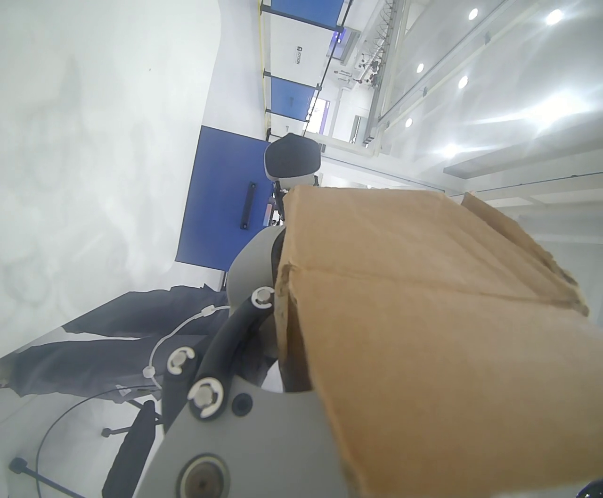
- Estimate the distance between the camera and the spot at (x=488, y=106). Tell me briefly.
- Close to 400 cm.
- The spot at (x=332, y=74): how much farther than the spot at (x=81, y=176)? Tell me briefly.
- by 581 cm
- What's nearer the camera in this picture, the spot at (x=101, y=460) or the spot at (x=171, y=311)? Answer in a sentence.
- I'd say the spot at (x=171, y=311).
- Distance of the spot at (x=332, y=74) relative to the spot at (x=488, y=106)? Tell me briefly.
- Somewhere around 394 cm.
